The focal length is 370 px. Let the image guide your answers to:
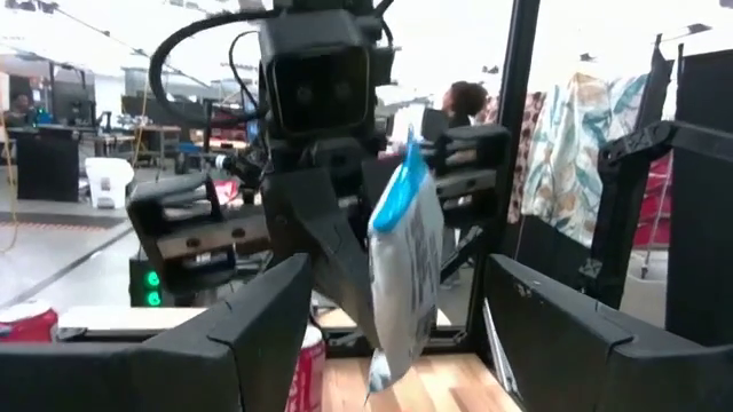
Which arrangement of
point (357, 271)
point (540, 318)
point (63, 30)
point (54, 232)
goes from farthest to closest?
point (63, 30) > point (54, 232) > point (357, 271) > point (540, 318)

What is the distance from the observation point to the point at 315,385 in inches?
18.49

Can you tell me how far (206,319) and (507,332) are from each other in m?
0.069

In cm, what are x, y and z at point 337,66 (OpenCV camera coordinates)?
(-1.4, -6.4, 16.7)

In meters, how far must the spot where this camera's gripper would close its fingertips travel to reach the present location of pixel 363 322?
0.037

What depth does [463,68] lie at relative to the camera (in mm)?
4799

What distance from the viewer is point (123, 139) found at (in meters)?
4.839

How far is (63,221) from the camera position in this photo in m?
3.917

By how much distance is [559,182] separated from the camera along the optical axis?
2.551 meters

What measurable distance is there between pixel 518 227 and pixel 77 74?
5.356 m

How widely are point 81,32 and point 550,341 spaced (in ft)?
19.528

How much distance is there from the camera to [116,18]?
447.1cm

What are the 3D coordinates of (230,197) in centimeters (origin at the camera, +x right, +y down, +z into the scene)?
(-65.3, -5.5, 175.4)

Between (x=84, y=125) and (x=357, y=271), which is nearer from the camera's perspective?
(x=357, y=271)

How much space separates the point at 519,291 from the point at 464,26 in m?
5.248

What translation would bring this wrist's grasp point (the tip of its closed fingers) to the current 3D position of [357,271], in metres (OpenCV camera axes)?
(-0.014, 0.004, 0.029)

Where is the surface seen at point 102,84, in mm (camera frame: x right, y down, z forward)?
(-3348, -1573, 4617)

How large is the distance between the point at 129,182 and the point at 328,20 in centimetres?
540.7

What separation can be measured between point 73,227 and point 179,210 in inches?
185.04

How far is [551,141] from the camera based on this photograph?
269.6 cm

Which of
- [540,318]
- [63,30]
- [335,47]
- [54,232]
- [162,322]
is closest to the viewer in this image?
[540,318]

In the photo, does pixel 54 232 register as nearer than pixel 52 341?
No

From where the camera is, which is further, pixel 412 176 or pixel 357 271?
pixel 357 271

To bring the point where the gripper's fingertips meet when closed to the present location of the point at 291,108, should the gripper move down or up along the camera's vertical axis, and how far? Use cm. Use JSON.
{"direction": "up", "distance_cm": 6.6}

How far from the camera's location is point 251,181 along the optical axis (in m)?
1.658

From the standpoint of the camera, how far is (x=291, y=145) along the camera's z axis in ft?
0.612

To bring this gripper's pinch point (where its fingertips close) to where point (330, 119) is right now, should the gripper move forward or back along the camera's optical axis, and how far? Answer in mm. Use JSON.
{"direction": "forward", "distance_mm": 74}
